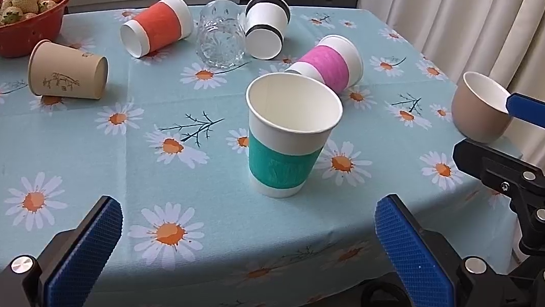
Looking through the camera, the beige cup near column 57, row 70 is about 311mm away.
To grasp the green-sleeved paper cup near column 293, row 111, the gripper must open about 62mm.
The length of the green-sleeved paper cup near column 293, row 111 is about 104mm.
In the comparison between the green-sleeved paper cup near column 293, row 111 and the orange-sleeved cup near column 162, row 23, the closer to the camera is the green-sleeved paper cup.
